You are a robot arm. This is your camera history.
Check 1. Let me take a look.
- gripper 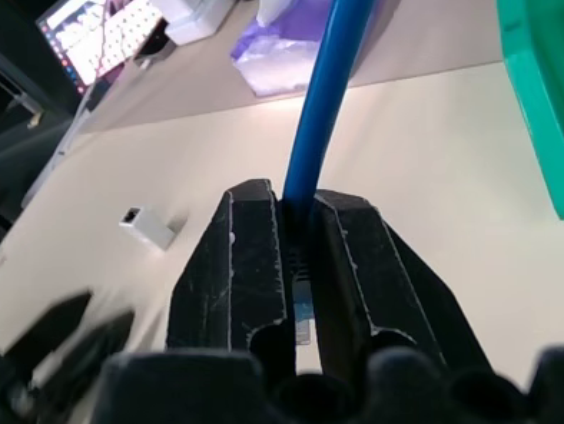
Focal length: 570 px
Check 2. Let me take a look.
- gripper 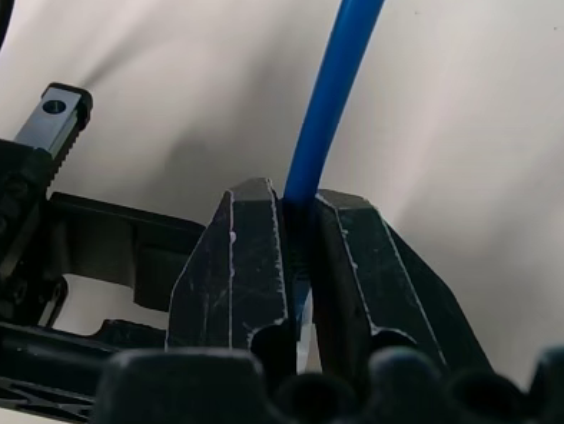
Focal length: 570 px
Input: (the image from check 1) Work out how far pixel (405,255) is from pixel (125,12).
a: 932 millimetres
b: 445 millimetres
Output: a
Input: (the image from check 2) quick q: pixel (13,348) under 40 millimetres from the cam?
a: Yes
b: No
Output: b
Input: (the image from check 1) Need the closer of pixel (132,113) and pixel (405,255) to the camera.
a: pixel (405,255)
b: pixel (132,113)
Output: a
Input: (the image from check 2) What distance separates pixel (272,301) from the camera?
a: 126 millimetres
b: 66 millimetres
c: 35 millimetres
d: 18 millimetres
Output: b
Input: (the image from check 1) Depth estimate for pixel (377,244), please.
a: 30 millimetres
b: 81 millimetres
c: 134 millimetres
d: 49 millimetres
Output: b
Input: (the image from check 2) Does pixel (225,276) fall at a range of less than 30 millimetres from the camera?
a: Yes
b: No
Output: b
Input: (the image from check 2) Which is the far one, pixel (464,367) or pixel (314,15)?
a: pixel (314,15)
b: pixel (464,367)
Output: a
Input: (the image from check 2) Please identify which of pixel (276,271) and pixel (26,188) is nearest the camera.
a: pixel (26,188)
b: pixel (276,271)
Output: b
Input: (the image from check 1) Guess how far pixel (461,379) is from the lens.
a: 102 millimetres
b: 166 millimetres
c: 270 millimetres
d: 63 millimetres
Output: d
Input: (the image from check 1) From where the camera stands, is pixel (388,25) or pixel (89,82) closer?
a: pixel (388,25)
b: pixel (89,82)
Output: a
